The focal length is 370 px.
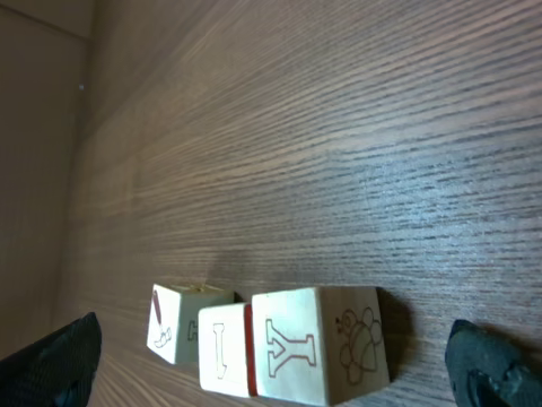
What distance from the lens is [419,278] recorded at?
10.9cm

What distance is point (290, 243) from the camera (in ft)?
0.503

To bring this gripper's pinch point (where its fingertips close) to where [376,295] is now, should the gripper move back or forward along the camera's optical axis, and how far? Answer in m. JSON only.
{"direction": "forward", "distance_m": 0.022}

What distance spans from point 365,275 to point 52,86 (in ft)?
1.740

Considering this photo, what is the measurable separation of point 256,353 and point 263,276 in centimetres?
5.1

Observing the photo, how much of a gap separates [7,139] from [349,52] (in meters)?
0.486

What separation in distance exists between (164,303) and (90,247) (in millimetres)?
251

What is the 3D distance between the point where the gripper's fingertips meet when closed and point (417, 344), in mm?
45

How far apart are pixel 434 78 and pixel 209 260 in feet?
0.458

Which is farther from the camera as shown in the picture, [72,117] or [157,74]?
[72,117]

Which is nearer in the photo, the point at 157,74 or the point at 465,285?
the point at 465,285

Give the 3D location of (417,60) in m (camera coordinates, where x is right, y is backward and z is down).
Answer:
(0.048, -0.119, -0.047)

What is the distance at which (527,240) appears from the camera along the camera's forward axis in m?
0.089

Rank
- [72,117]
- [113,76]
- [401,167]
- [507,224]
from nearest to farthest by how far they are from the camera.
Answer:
[507,224]
[401,167]
[113,76]
[72,117]

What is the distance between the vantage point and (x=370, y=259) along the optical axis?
4.84 inches

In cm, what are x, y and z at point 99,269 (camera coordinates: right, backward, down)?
(-16.0, -34.4, 6.2)

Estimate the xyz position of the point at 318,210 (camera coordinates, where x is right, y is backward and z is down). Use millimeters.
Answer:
(19, -143, 3)

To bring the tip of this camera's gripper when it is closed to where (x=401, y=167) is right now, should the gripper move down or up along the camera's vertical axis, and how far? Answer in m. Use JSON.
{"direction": "up", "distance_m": 0.046}

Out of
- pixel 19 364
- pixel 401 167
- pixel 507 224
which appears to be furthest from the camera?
pixel 401 167

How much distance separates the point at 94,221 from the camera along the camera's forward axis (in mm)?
379

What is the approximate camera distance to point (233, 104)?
0.203 m

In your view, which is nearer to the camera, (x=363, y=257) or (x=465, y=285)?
(x=465, y=285)

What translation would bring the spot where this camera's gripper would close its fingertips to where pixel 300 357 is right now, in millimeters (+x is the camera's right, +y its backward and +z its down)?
(8, -6, 8)

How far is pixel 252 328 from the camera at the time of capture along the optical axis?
0.400 feet

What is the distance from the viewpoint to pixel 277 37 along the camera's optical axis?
180mm

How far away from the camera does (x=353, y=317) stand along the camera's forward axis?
107 millimetres

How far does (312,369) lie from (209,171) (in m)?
0.139
